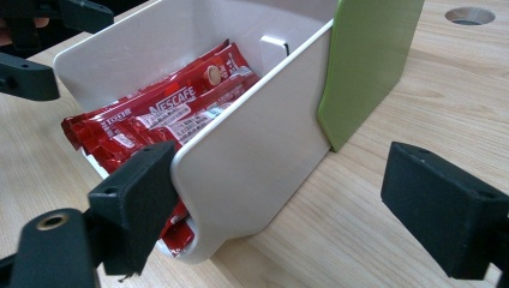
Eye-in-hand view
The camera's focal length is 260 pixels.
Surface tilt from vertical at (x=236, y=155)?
1 degree
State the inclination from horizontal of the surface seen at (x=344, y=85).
89 degrees
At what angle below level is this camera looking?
48 degrees
